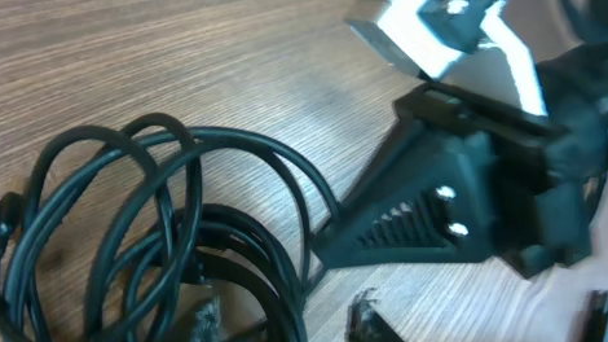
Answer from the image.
### point 415,172 or point 144,115 nearer to camera
point 415,172

### how far apart point 563,259 and point 415,172
Give it in centimetres. Round it. Number only.
7

### Are the camera and point 563,259 separated by more than 10 cm?
yes

### Distance of point 573,153 relative to point 505,17 in centimetres? Round it. Number only.
58

### depth of point 505,17
Give it in centimetres. Round it. Number only.
64

### In this picture, how far from the camera is point 296,321 in centimetres? Round it. Number only.
20

### I'd like to know the distance between point 144,115 and point 225,25. Give it in centimetres. Round it. Number only.
11

### Point 573,153 — depth in centimetres? Round it. Number only.
15

